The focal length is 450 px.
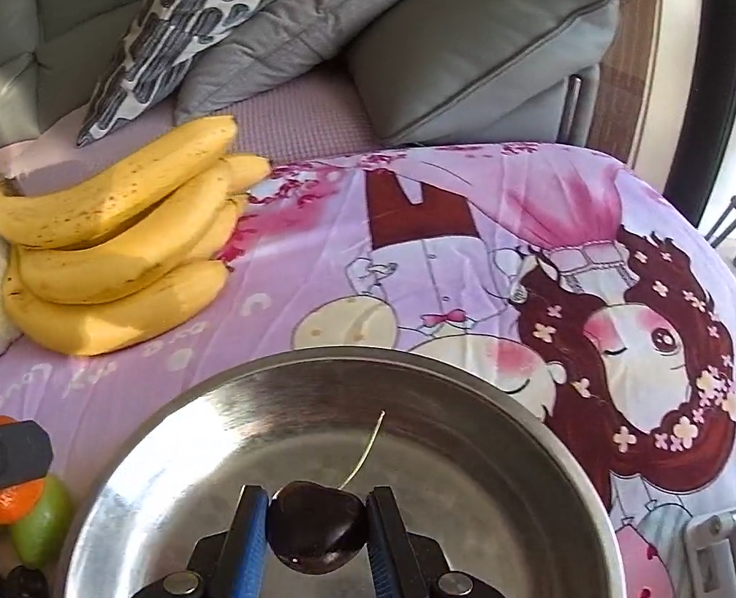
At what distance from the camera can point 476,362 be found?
23.0 centimetres

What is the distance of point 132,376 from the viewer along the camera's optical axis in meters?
0.24

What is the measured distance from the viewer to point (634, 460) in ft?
0.61

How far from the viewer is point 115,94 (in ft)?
1.58

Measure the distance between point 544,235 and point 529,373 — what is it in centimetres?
13.1

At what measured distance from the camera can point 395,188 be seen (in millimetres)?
367

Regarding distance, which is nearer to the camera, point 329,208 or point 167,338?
point 167,338

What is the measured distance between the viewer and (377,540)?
0.294 feet

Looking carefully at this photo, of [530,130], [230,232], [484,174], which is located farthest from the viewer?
[530,130]

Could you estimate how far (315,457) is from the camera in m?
0.20

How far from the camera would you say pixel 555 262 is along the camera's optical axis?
29.1 cm

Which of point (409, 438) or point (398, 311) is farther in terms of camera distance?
point (398, 311)

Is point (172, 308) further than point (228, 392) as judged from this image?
Yes

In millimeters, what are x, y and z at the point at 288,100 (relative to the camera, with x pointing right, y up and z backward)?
(-91, 252, -518)

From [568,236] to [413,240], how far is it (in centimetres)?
11.7

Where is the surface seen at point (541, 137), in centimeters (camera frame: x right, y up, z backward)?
(20.0, 19.0, -46.6)

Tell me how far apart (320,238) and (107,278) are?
0.15 metres

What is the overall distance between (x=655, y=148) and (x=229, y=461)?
82.6 cm

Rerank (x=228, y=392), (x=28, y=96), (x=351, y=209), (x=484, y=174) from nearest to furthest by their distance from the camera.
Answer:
1. (x=228, y=392)
2. (x=351, y=209)
3. (x=484, y=174)
4. (x=28, y=96)

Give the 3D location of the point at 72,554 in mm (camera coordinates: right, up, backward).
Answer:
(-126, -105, -138)

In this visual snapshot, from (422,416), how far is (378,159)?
0.915ft

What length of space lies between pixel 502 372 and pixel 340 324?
9.4 cm

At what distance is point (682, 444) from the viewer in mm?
189
